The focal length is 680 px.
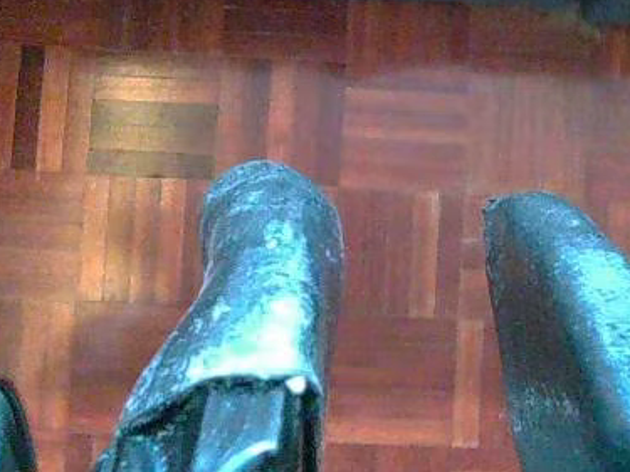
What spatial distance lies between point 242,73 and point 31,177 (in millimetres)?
240

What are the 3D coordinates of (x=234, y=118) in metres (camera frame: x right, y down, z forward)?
(-0.085, -0.123, 0.705)

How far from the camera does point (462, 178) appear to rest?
2.298 feet

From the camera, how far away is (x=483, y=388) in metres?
0.710

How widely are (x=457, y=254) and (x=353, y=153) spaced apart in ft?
0.502

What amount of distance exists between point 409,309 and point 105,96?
0.385 metres

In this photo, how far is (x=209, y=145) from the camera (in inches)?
27.80

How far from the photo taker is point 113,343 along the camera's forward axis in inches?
28.32

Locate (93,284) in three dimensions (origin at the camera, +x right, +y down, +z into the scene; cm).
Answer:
(-22.6, 4.8, 71.8)

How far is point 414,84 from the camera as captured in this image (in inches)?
27.40

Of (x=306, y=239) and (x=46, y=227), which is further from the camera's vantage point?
(x=46, y=227)

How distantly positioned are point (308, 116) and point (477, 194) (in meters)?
0.197

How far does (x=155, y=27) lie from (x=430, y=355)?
1.466 ft

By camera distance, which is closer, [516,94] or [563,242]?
[563,242]

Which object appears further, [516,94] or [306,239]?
[516,94]

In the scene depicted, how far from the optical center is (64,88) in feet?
2.330

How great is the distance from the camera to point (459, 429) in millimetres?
721

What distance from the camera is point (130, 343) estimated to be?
28.34 inches

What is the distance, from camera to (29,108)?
2.348 ft

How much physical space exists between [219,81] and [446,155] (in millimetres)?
250

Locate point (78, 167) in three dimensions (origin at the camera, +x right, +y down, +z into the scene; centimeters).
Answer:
(-24.3, -7.2, 71.3)
